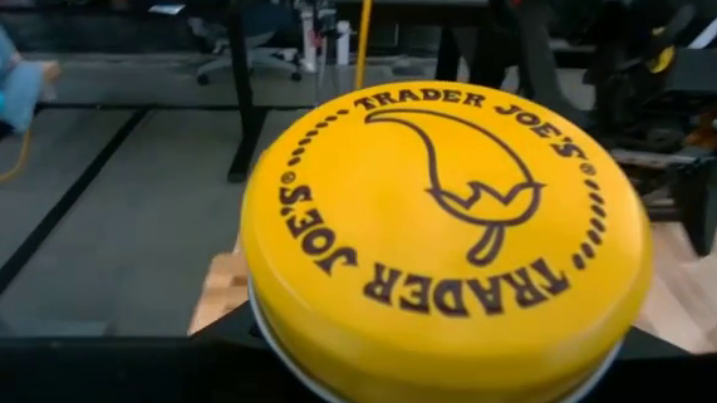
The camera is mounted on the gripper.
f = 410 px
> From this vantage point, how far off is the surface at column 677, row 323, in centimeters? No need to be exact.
Approx. 44 centimeters
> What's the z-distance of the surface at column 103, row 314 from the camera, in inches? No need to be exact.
Approx. 61 inches
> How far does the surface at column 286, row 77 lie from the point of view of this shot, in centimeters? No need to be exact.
Approx. 322 centimeters
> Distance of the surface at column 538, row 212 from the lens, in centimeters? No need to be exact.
Approx. 6 centimeters
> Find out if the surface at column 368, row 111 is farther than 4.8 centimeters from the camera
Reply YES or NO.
YES
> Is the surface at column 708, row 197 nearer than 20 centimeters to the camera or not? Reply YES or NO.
NO
